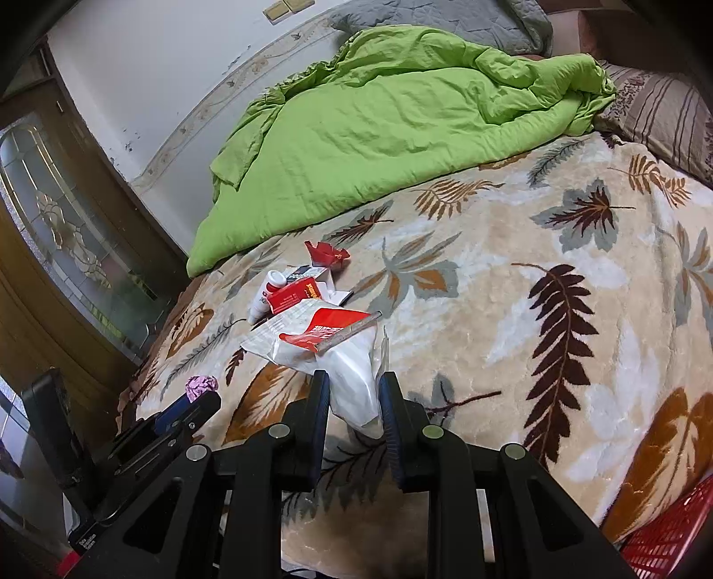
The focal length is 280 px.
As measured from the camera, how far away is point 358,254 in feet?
1.321

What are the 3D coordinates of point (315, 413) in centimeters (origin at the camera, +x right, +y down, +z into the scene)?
(-1.3, 3.6, 9.0)

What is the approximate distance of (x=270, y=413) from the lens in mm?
256

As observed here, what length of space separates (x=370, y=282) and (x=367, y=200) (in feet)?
0.884

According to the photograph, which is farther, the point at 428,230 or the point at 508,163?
the point at 508,163

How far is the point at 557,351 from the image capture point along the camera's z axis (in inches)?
6.07

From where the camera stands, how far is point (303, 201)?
0.580 metres

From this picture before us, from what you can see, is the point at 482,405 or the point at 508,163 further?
the point at 508,163

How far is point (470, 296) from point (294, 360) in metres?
0.174

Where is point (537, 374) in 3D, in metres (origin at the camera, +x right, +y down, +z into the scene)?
(0.128, 0.046, 0.154)

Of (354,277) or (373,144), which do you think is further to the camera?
(373,144)

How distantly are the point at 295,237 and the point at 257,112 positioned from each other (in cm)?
44.5

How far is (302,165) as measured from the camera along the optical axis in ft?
1.884

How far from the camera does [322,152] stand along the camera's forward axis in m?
0.569

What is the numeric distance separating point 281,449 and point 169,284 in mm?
1309

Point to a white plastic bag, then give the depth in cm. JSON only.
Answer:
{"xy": [352, 379], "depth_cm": 12.1}

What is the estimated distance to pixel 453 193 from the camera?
397 millimetres

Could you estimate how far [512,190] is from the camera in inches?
12.71
